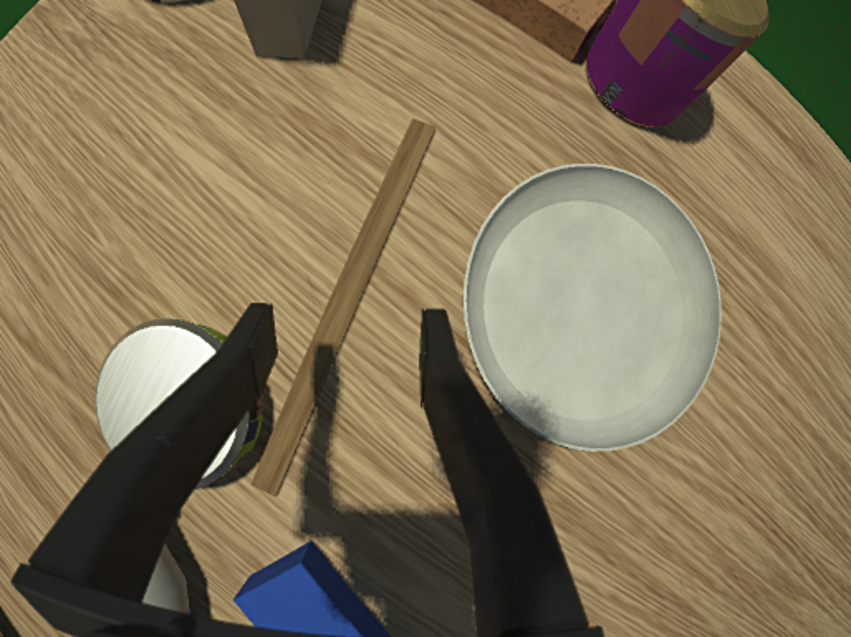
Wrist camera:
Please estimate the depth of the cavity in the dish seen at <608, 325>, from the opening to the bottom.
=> 21 millimetres
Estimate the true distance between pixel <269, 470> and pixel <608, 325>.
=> 194 millimetres
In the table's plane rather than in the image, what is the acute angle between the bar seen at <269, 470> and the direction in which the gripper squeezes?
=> 69°
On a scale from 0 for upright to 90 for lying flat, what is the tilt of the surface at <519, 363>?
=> 90°
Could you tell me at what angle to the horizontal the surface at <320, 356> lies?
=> 0°
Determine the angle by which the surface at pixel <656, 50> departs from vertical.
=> 0°
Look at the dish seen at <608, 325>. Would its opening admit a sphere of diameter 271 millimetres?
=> No
